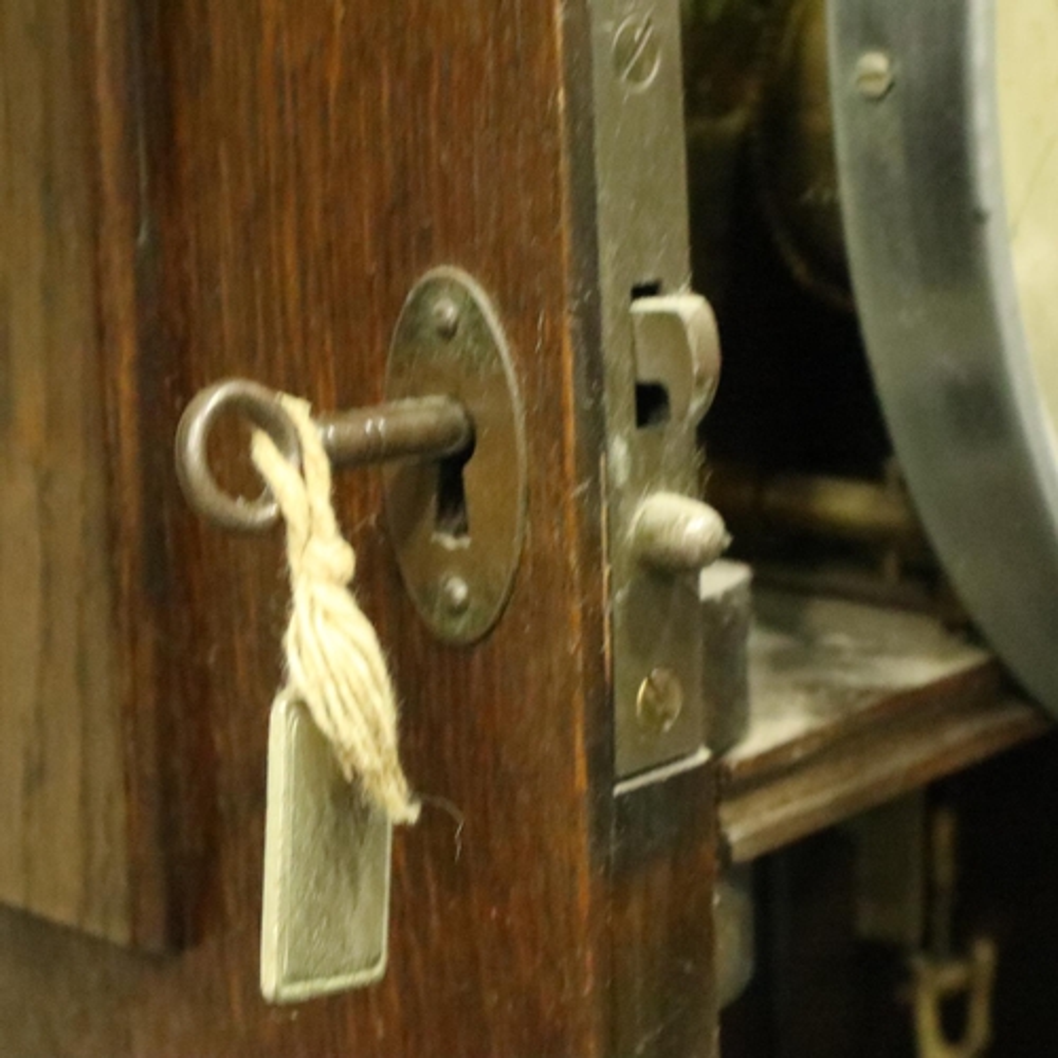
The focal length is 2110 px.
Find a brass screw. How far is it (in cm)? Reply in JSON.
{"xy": [659, 701], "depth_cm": 27.4}
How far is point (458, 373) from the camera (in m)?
0.270
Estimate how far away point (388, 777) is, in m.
0.260
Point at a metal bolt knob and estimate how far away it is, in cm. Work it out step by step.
Location: (678, 534)
Edge pixels: (633, 523), (728, 542)
Size in pixels = √((728 - 633)² + (542 - 523)²) = 97 px
Real size ≈ 1.2 cm
Distance from the camera = focal length · real size / size in pixels = 2110 · 1.2 / 97 = 26.1 cm
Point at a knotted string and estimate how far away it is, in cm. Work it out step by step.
Location: (333, 623)
Edge pixels: (282, 398), (396, 822)
Size in pixels = √((396 - 282)² + (822 - 398)²) = 439 px
Real size ≈ 5.3 cm
Distance from the camera = focal length · real size / size in pixels = 2110 · 5.3 / 439 = 25.5 cm
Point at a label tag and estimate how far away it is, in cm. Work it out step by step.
Location: (318, 868)
Edge pixels: (301, 703), (329, 993)
Size in pixels = √((329 - 301)² + (993 - 703)²) = 291 px
Real size ≈ 3.6 cm
Distance from the camera = focal length · real size / size in pixels = 2110 · 3.6 / 291 = 26.1 cm
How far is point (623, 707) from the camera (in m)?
0.268
